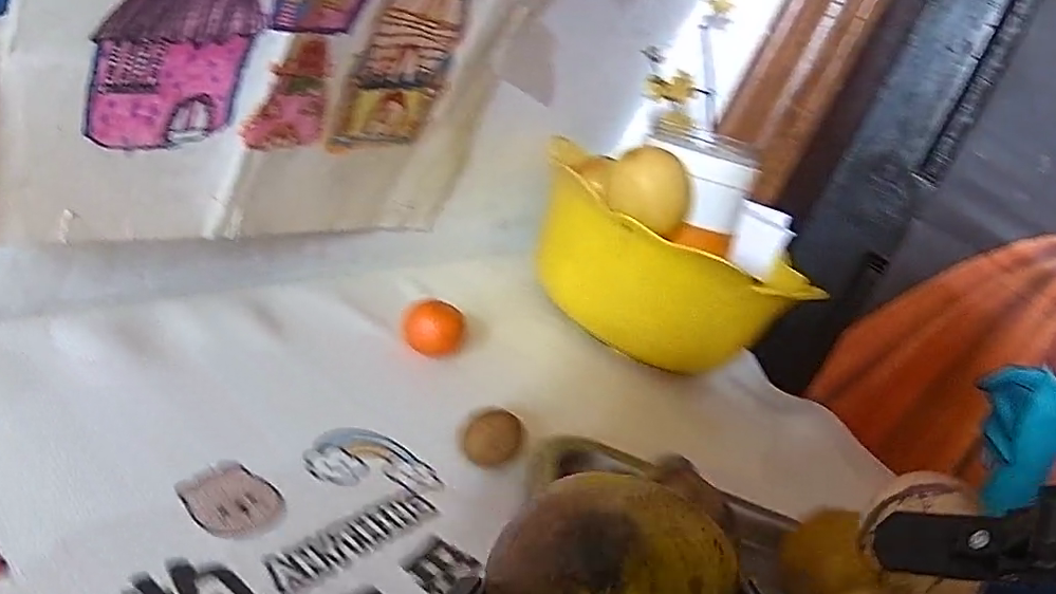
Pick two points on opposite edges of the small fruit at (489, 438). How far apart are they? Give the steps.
True size ≈ 2.9 cm
Opposite edges: (460, 438), (524, 438)
Apparent size = 524 - 460 = 64 px
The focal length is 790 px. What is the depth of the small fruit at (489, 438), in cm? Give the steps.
Distance from the camera = focal length · true size / apparent size = 790 · 2.9 / 64 = 35.8 cm
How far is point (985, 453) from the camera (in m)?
0.825
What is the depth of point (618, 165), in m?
0.451
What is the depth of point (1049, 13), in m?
0.668
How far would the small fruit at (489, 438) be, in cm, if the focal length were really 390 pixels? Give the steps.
Distance from the camera = focal length · true size / apparent size = 390 · 2.9 / 64 = 17.7 cm
